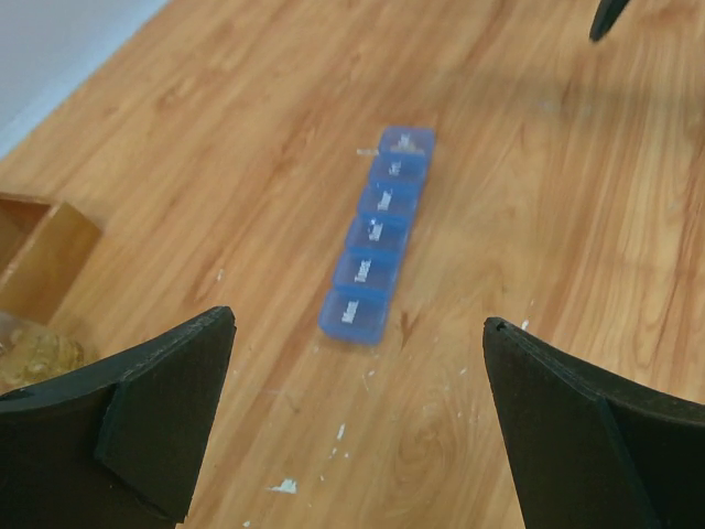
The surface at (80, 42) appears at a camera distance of five hundred forty-one millimetres.
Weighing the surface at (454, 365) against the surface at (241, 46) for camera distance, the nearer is the surface at (454, 365).
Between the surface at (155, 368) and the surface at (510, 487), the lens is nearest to the surface at (155, 368).
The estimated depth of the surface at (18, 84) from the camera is four hundred ninety-nine millimetres.
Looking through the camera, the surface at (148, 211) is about three hundred seventy-nine millimetres away.
